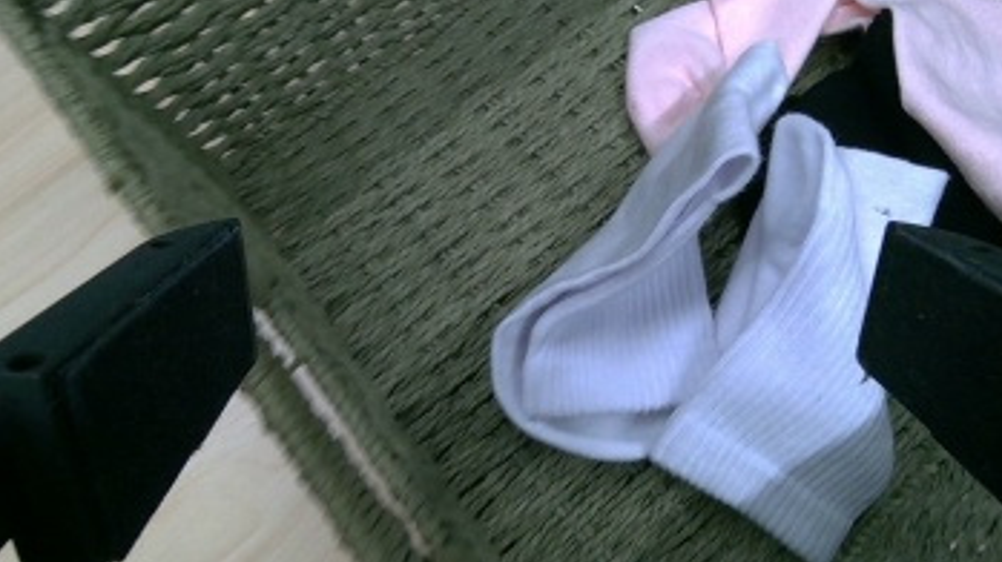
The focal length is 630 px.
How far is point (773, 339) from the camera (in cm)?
19.0
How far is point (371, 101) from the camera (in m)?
0.266
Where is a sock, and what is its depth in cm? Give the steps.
Position in the image: (779, 440)
Opposite edges: (749, 518), (887, 160)
Span in pixels = sqrt((887 - 749)^2 + (518 - 160)^2) = 384 px
Real span ≈ 12.4 cm
Depth = focal length * real span / span in pixels = 630 * 12.4 / 384 = 20.3 cm
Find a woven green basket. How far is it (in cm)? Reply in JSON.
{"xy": [328, 67], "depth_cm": 25.0}
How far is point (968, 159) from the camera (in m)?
0.212
